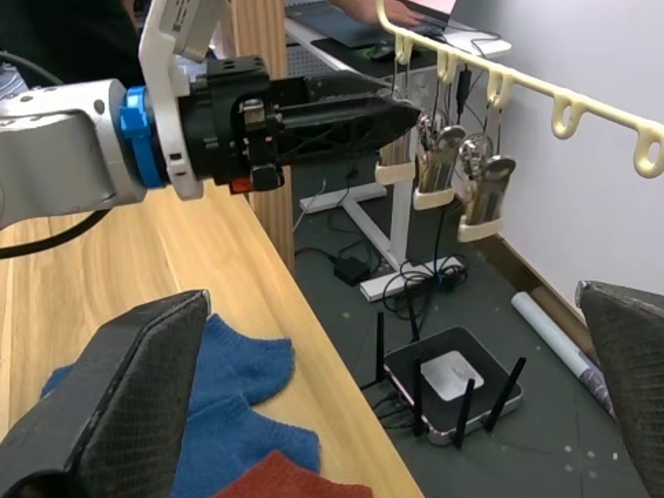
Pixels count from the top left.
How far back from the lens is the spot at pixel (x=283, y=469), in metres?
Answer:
I'd say 0.343 m.
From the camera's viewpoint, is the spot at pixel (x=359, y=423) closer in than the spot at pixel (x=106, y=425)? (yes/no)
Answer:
No.
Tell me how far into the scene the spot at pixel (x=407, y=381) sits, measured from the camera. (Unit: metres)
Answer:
Depth: 1.148 m.
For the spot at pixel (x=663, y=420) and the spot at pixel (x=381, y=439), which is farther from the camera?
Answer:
The spot at pixel (x=381, y=439) is deeper.
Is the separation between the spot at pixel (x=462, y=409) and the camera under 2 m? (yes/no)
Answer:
Yes.
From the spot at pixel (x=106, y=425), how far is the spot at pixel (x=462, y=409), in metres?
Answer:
approx 1.051 m
